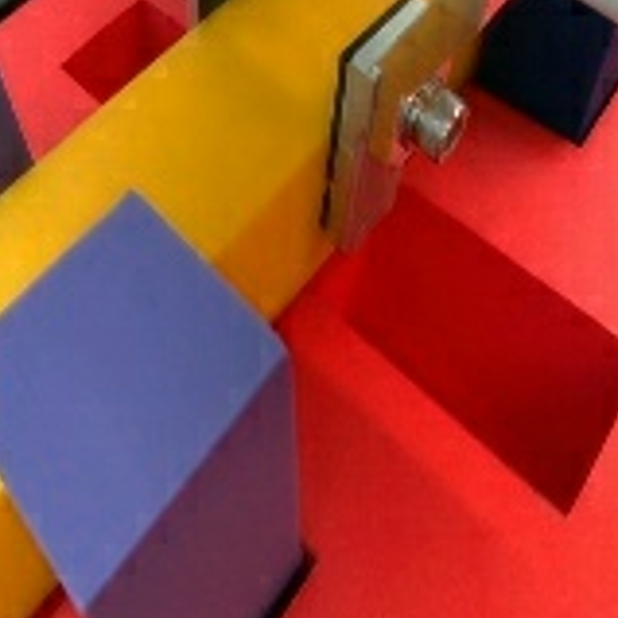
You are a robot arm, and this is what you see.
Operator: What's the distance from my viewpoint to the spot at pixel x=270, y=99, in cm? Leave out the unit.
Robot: 11.9
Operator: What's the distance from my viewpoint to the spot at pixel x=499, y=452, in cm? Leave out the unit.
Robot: 17.6
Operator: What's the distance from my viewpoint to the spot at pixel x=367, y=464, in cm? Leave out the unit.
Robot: 12.2
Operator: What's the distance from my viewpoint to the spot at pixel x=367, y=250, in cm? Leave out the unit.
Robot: 16.7
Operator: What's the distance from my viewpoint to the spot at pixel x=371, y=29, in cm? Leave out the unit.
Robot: 10.7
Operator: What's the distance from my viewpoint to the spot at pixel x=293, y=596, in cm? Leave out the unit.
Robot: 12.1
